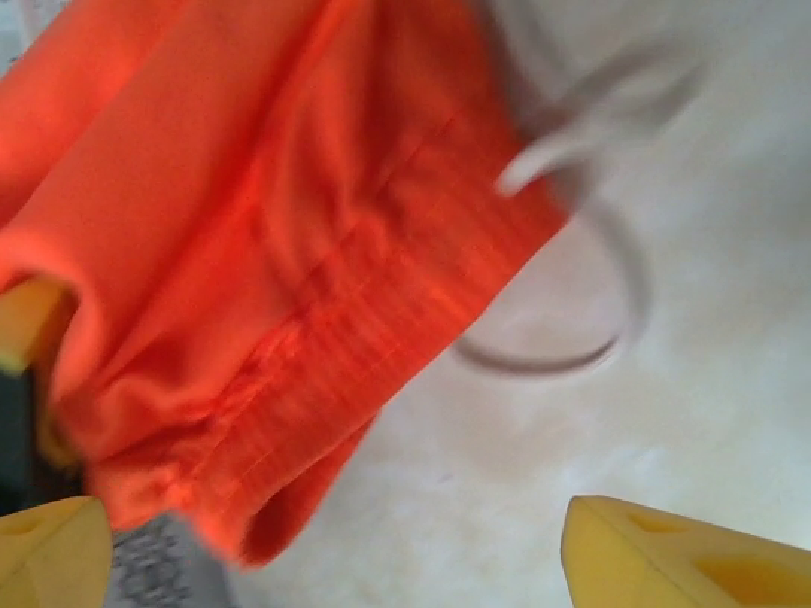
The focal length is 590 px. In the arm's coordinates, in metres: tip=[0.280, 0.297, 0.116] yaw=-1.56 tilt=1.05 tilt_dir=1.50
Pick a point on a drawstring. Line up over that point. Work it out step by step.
Drawstring: at (549, 364)
Going straight down, the gripper lands at: (712, 368)
Error right in the picture ≈ -0.047 m
Error up in the picture ≈ -0.019 m
Picture right, in the arm's axes = (cos(yaw), sin(yaw)) = (cos(-1.56), sin(-1.56)) = (0.011, -1.000)
Picture up, in the arm's axes = (-sin(yaw), cos(yaw)) = (1.000, 0.011)
Move = error right × picture right + error up × picture up = -0.047 × (0.011, -1.000) + (-0.019) × (1.000, 0.011) = (-0.020, 0.047) m
Target = tip + move = (0.280, 0.297) + (-0.020, 0.047) = (0.260, 0.344) m
Length of the move = √((-0.020)² + 0.047²) = 0.051 m
Already lined up (within 0.02 m)? 0.051 ≥ 0.02, so no
